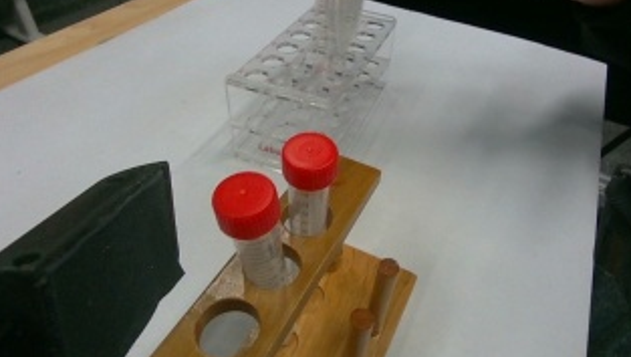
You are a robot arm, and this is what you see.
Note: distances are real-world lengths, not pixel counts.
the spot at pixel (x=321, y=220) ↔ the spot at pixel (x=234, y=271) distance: 39 mm
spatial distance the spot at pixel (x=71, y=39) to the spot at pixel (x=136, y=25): 74 mm
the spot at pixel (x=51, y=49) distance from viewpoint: 503 mm
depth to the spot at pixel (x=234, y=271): 175 mm
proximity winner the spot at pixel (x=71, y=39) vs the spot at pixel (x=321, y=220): the spot at pixel (x=321, y=220)
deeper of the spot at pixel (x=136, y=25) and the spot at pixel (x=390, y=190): the spot at pixel (x=136, y=25)
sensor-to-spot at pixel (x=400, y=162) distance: 355 mm
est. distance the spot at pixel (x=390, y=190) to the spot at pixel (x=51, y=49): 421 mm
